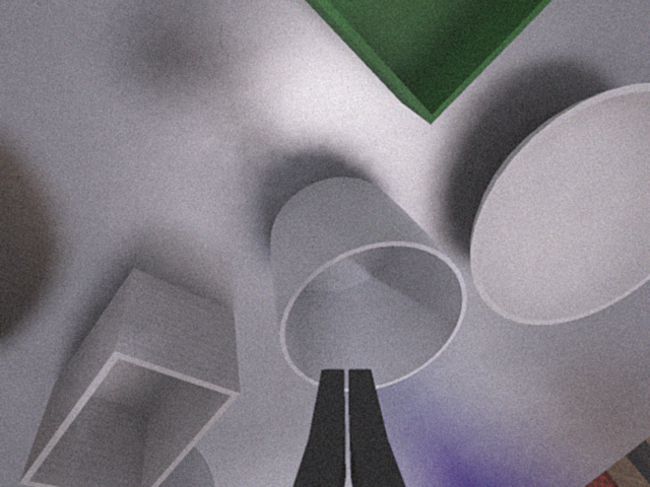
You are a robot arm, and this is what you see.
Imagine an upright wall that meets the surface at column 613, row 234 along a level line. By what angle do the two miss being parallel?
about 56°
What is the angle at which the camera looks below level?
about 56°
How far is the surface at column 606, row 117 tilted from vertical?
about 55°
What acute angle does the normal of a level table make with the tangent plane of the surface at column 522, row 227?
about 90°
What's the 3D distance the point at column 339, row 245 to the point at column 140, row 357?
about 3in
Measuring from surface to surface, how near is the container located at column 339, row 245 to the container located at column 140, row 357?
about 1in
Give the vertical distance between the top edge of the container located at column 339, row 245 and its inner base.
about 2in
